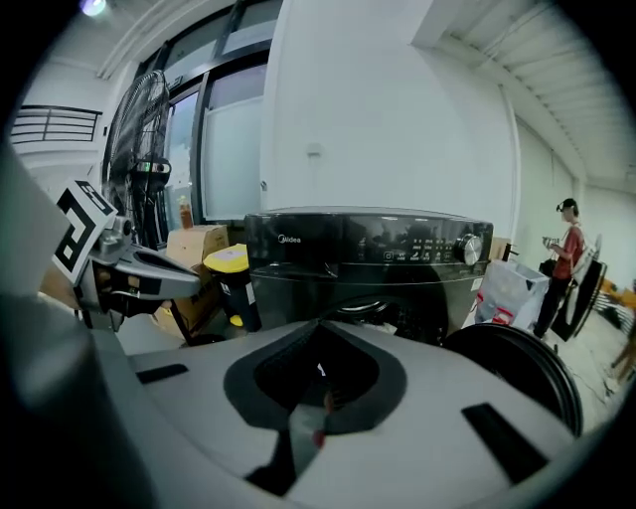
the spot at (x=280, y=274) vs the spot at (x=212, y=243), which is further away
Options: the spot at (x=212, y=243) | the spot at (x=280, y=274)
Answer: the spot at (x=212, y=243)
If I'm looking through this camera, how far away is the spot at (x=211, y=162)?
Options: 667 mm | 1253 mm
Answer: 1253 mm
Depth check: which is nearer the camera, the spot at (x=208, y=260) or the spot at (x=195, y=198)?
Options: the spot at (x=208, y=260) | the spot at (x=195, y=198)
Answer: the spot at (x=208, y=260)
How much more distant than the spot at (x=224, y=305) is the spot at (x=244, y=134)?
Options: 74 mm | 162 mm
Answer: 162 mm
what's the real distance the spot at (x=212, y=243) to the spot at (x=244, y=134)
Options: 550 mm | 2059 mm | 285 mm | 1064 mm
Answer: 1064 mm
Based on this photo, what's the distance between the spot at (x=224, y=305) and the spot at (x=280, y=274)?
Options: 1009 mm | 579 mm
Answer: 1009 mm
